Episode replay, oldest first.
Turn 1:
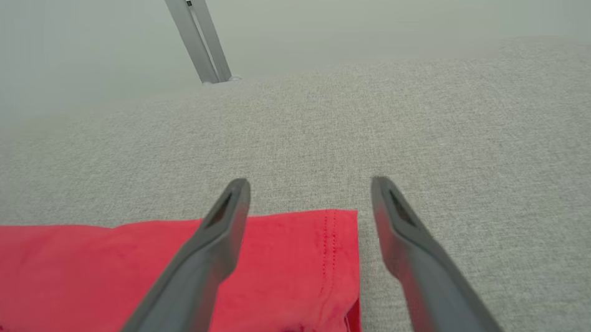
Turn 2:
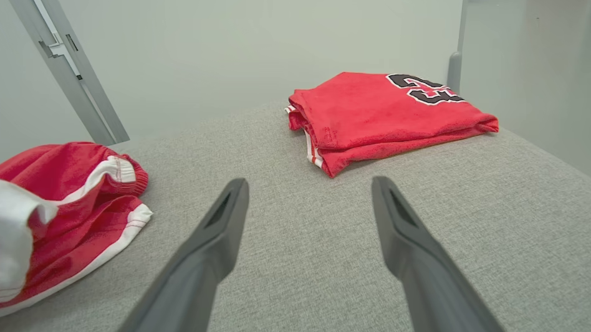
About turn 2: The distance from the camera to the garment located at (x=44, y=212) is 19.6 centimetres.
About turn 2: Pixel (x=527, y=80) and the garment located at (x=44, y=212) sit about 165.3 centimetres from each other.
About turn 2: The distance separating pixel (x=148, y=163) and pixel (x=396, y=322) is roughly 32.0 centimetres.
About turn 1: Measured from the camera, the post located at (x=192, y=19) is 64.7 centimetres away.
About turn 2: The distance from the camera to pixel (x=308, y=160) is 32.4 centimetres.
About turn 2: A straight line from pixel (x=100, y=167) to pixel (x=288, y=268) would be 18.2 centimetres long.
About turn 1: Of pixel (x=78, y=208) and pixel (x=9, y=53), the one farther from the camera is pixel (x=9, y=53).
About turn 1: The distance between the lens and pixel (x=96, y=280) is 18.2 centimetres.
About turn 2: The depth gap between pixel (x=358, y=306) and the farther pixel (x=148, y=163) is 17.9 centimetres.
